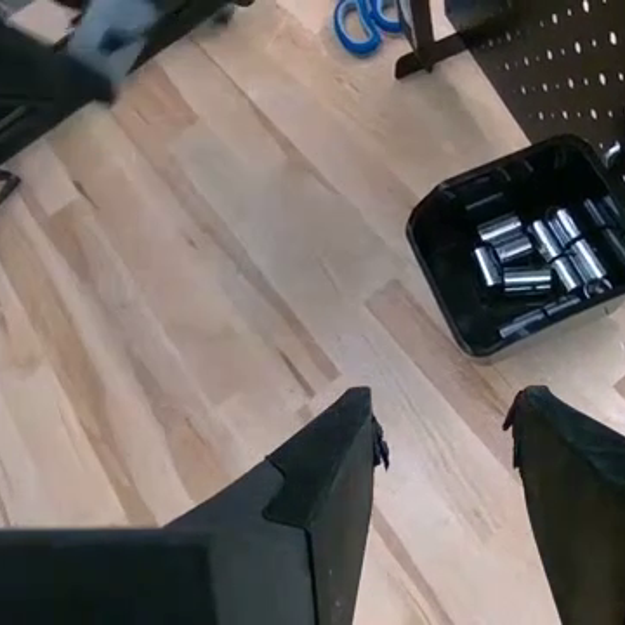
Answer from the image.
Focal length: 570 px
- my fingertips and the small black box at (535,245): how far apart? Tell me briefly.
- Estimated at 24.3 cm.
